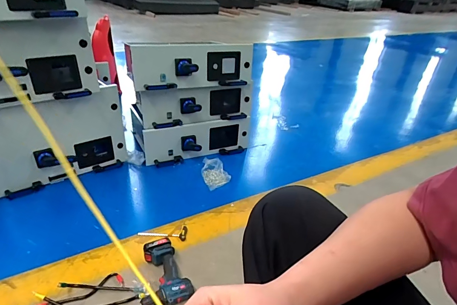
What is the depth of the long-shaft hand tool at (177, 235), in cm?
113.9
